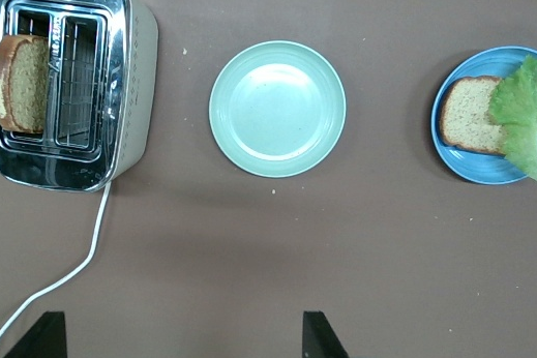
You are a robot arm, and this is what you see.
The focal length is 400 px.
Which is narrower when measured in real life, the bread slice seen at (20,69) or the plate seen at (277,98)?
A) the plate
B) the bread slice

B)

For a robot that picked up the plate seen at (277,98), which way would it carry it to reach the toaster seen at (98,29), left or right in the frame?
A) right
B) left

B)

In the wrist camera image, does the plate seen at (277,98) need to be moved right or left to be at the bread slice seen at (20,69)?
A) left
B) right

A)

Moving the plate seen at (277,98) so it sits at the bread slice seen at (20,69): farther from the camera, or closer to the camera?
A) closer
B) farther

A)

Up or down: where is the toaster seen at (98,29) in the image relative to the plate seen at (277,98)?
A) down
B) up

B)

